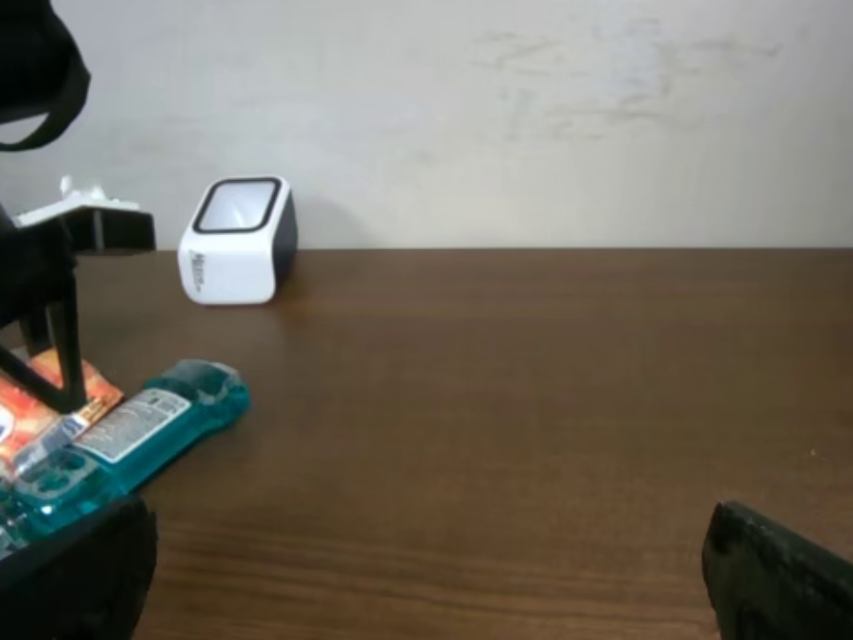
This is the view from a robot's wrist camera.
### To tow the blue bottle located at (x=189, y=402) farther from the orange-and-yellow packet located at (x=2, y=425), which way should the robot drag it, right or left?
Right

### To slide the blue bottle located at (x=189, y=402) until it touches the orange-and-yellow packet located at (x=2, y=425), which way, left or right, must the blue bottle located at (x=189, y=402) be pushed as seen in the image?
Left

